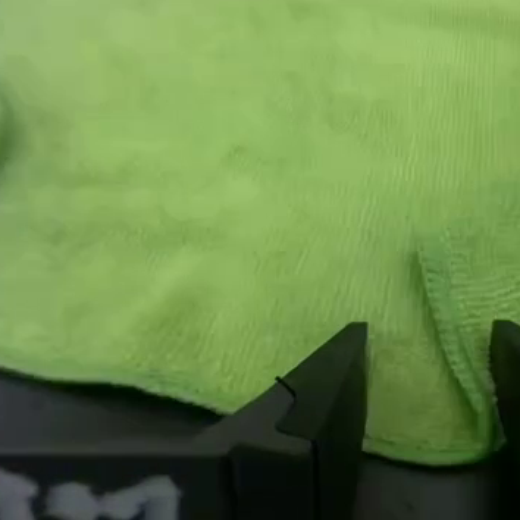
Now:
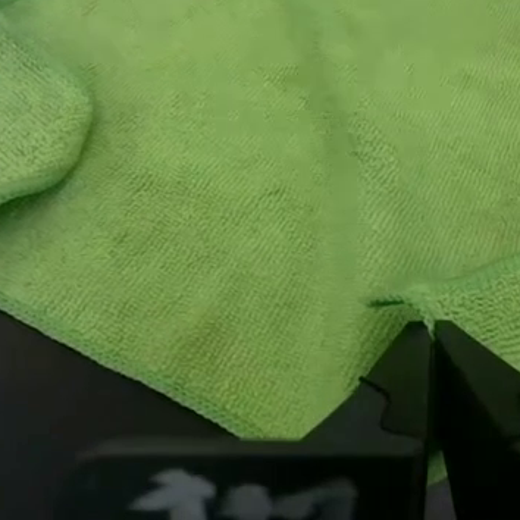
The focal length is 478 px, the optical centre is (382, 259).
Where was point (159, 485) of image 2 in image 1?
on the gripper
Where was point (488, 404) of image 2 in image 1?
on the gripper
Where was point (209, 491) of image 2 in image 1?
on the gripper
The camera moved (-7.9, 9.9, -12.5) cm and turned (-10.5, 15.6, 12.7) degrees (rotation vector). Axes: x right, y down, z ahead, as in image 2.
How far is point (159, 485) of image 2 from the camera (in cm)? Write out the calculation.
Same point in image 1: it moves with the camera, so can't triangulate
Depth by eye ≈ 3.5 cm
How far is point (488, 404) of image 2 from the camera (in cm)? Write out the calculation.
Same point in image 1: it moves with the camera, so can't triangulate
Depth by eye ≈ 6.7 cm
